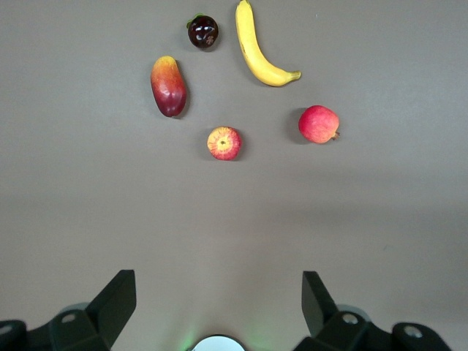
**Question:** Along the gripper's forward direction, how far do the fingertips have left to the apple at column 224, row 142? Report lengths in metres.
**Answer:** 0.419 m

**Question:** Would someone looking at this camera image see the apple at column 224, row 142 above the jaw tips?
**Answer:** yes

